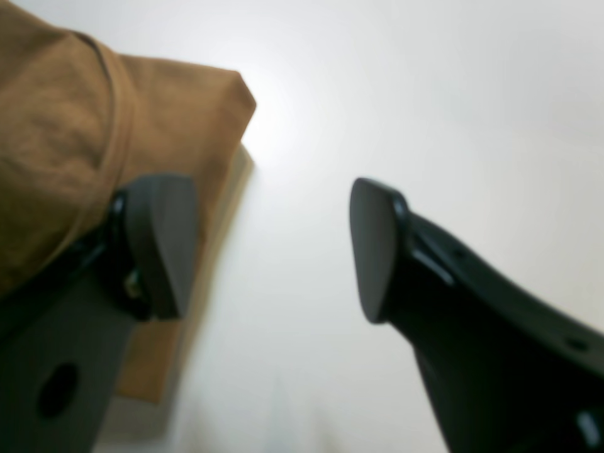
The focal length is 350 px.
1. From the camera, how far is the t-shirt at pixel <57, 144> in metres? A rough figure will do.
Its depth is about 0.15 m.
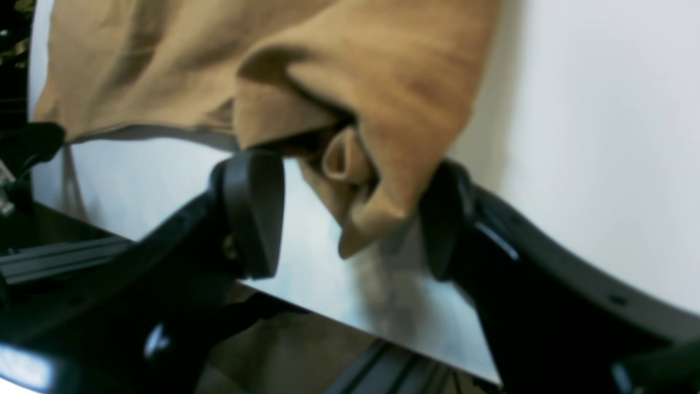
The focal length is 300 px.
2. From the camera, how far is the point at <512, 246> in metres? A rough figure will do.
Its depth is about 0.07 m.
